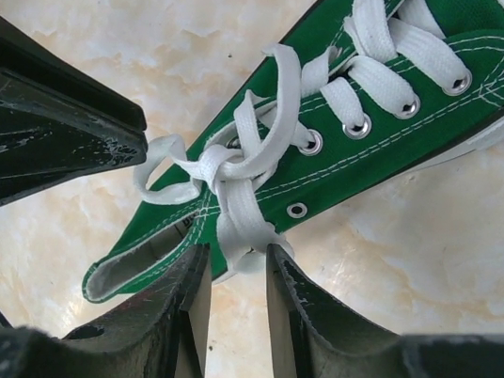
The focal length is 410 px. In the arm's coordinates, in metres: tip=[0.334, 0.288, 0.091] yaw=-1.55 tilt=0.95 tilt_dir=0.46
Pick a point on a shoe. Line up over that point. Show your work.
Shoe: pixel (380, 94)
Where the gripper would land: (235, 251)
Error right in the picture ≈ 0.047 m
Error up in the picture ≈ 0.055 m
Picture right, in the arm's axes = (cos(yaw), sin(yaw)) = (cos(-1.55), sin(-1.55)) = (0.021, -1.000)
Picture up, in the arm's axes = (-sin(yaw), cos(yaw)) = (1.000, 0.021)
Move = error right × picture right + error up × picture up = 0.047 × (0.021, -1.000) + 0.055 × (1.000, 0.021) = (0.056, -0.046) m
Target = tip + move = (0.334, 0.288) + (0.056, -0.046) = (0.390, 0.242) m
Length of the move = √(0.056² + (-0.046)²) = 0.072 m
Lined up already (within 0.02 m)? 0.072 ≥ 0.02, so no
